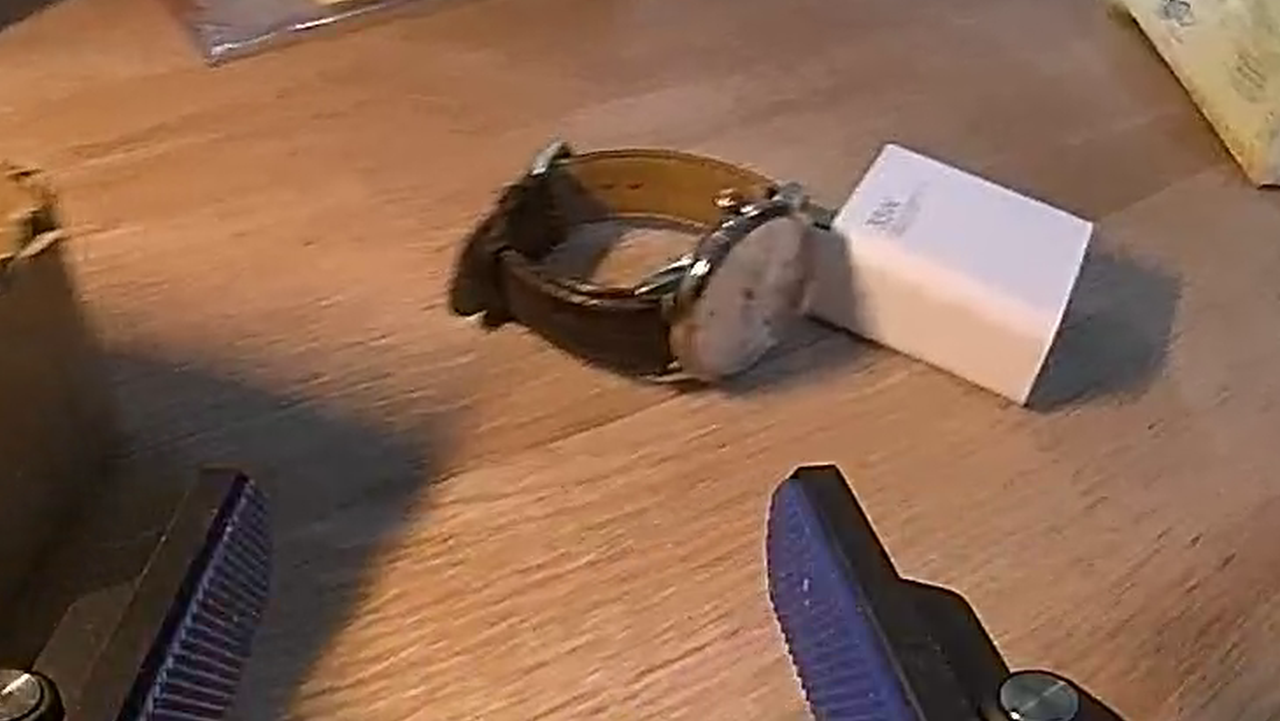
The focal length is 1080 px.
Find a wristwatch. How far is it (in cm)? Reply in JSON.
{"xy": [712, 309], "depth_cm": 21.6}
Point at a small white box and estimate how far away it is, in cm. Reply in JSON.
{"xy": [937, 262], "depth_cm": 22.3}
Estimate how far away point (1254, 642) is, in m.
0.170
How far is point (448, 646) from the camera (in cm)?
18.2
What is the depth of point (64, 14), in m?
0.367
